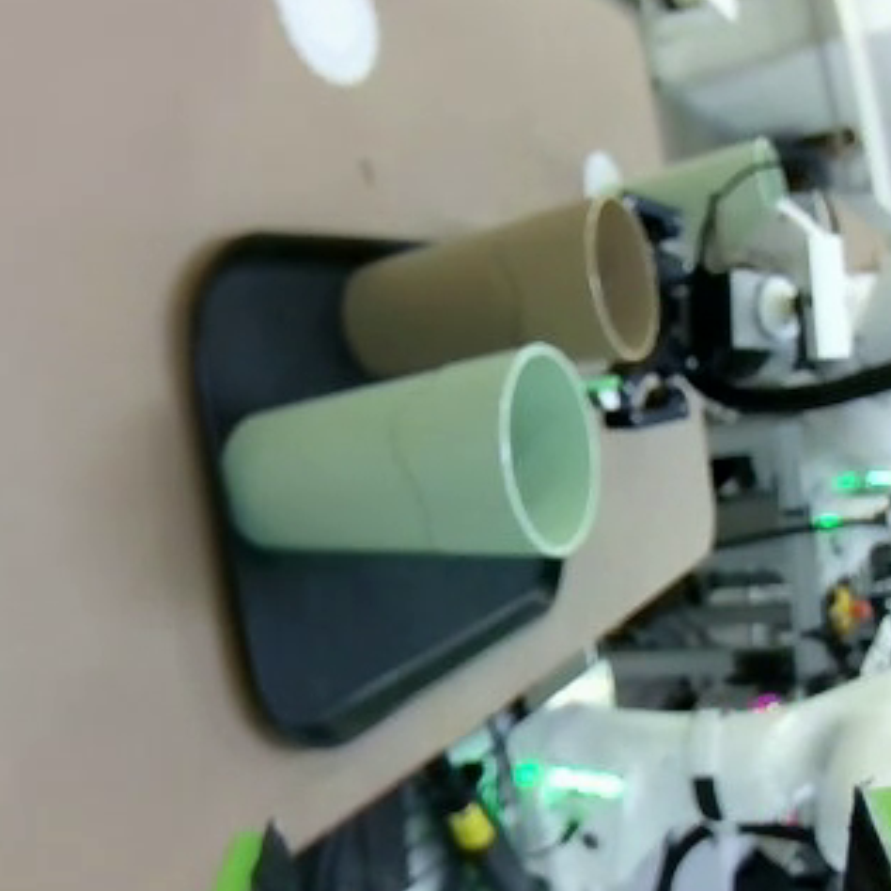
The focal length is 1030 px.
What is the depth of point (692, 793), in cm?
94.5
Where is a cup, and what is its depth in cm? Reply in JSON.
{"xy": [466, 458], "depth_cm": 39.0}
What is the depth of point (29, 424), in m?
0.383
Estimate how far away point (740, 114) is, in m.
3.885
